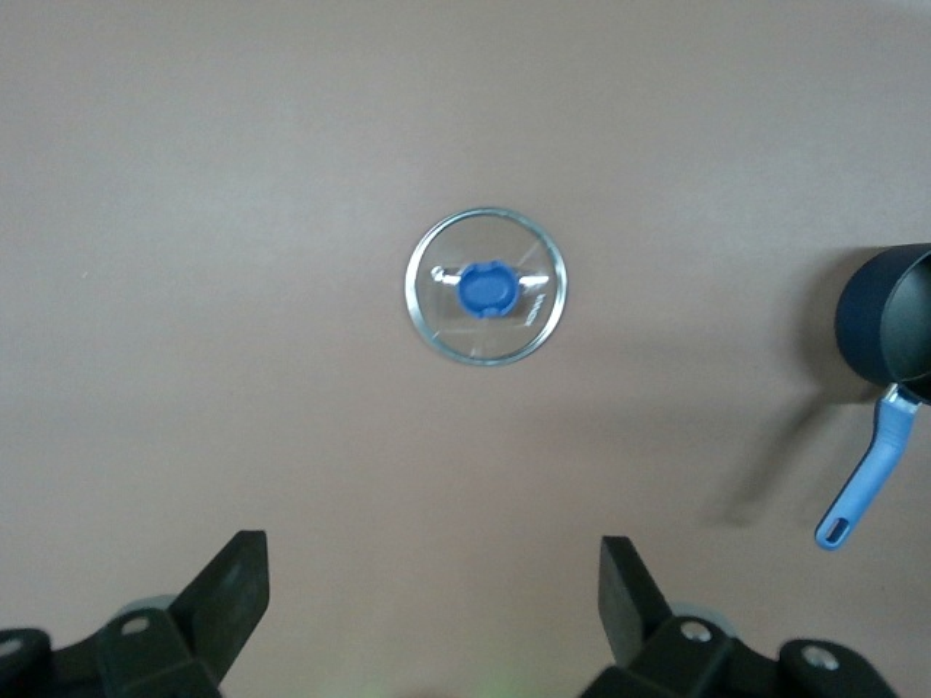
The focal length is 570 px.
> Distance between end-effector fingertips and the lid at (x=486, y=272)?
Roughly 42 cm.
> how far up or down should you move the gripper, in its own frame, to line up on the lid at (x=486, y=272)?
Up: 11 cm.
